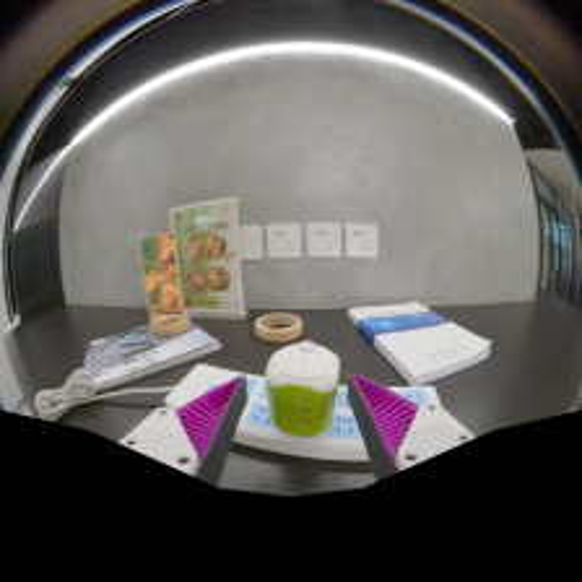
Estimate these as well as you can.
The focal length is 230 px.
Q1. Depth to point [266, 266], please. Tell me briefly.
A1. Measured from the camera, point [266, 266] is 60.6 centimeters away.

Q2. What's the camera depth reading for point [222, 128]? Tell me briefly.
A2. The z-distance from the camera to point [222, 128] is 51.7 centimeters.

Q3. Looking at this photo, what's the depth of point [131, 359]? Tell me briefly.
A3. Point [131, 359] has a depth from the camera of 33.6 centimeters.

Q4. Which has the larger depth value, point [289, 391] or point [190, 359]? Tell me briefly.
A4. Measured from the camera, the farther of point [289, 391] and point [190, 359] is point [190, 359].

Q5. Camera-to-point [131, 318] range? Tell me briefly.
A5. Seen from the camera, point [131, 318] lies at a depth of 57.3 centimeters.

